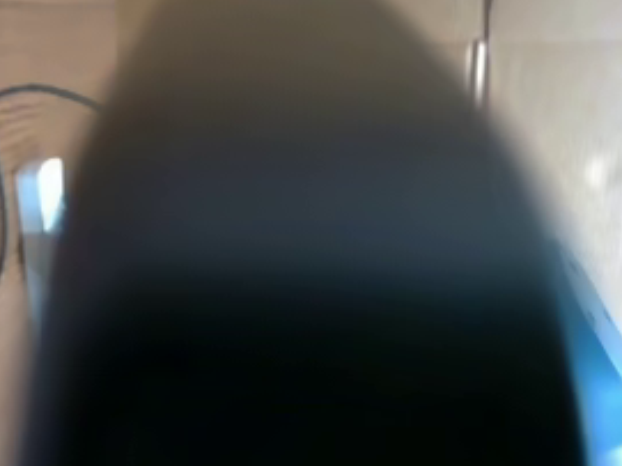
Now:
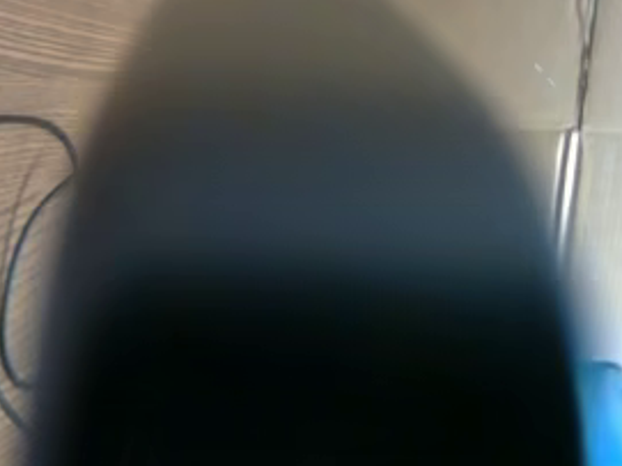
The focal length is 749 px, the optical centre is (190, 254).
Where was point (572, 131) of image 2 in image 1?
[479, 42]
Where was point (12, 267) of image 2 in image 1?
out of view
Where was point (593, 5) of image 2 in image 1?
out of view
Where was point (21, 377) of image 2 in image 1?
out of view
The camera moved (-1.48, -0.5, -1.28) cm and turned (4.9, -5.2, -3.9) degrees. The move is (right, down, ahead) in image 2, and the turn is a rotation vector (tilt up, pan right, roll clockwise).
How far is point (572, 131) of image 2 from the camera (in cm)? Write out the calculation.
Match in image 1: (479, 42)
Lens distortion: small
Without the rotation = (479, 42) rotated by (-4.9, 5.2, 3.9) degrees = (566, 125)
Parallax in x = 566 - 572 = -6 px, too small to triangulate
Depth by eye ≈ 87.2 cm
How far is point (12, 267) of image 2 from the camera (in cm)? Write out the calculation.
Match in image 1: out of view, so can't triangulate
Depth by eye ≈ 50.1 cm
